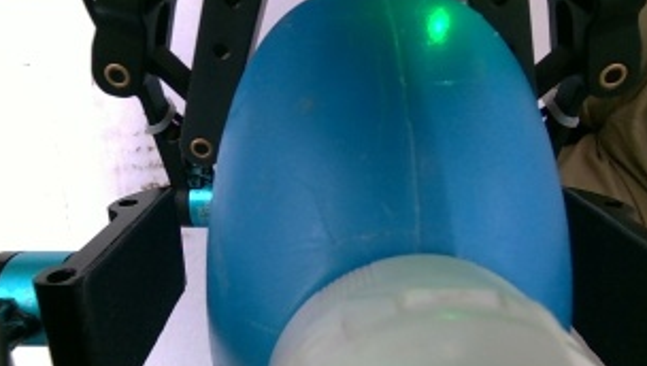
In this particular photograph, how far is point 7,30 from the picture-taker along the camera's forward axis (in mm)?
269

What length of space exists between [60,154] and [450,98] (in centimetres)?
27.5

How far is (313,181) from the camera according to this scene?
0.062 m

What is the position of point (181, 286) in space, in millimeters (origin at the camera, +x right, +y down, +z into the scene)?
(-34, 25, 109)

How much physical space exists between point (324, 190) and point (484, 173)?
0.021 metres

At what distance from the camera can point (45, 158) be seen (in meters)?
0.276

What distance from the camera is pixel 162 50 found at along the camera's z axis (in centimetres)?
10.6

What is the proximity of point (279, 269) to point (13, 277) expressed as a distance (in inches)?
1.85

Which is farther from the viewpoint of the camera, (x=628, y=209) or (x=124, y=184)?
(x=124, y=184)

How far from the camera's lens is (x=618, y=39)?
9.2 cm

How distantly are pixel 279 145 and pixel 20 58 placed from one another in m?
0.272

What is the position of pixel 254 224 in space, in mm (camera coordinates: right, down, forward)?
(-12, 7, 76)

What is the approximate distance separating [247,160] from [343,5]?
30 millimetres

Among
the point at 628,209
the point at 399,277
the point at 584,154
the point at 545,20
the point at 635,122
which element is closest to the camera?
the point at 399,277

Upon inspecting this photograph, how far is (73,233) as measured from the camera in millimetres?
281

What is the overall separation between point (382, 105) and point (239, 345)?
0.045 meters

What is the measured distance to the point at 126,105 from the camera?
0.900 ft

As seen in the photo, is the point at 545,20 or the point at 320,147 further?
the point at 545,20

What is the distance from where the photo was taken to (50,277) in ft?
0.225

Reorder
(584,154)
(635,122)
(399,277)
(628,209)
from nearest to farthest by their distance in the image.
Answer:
(399,277) → (628,209) → (635,122) → (584,154)

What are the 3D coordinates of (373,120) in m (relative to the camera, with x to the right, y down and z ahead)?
(0.007, -0.008, 0.063)

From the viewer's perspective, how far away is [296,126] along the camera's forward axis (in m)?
0.065

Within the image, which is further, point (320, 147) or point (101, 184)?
point (101, 184)
